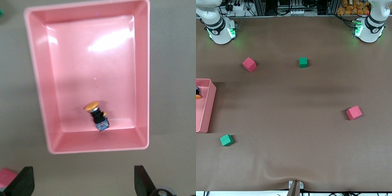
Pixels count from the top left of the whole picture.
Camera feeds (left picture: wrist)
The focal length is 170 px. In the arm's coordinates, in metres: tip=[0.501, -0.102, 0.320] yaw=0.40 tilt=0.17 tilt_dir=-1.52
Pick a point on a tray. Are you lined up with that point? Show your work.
Tray: pixel (143, 80)
Where the gripper would land: (97, 96)
Error right in the picture ≈ 0.109 m
Error up in the picture ≈ 0.052 m
Picture right, in the arm's axes = (cos(yaw), sin(yaw)) = (cos(0.40), sin(0.40)) = (0.921, 0.389)
Picture up, in the arm's axes = (-sin(yaw), cos(yaw)) = (-0.389, 0.921)
Move = error right × picture right + error up × picture up = 0.109 × (0.921, 0.389) + 0.052 × (-0.389, 0.921) = (0.080, 0.090) m
New position = tip + move = (0.501, -0.102) + (0.080, 0.090) = (0.581, -0.012) m
Length of the move = √(0.080² + 0.090²) = 0.120 m
Lined up (within 0.02 m)? 0.120 ≥ 0.02, so no
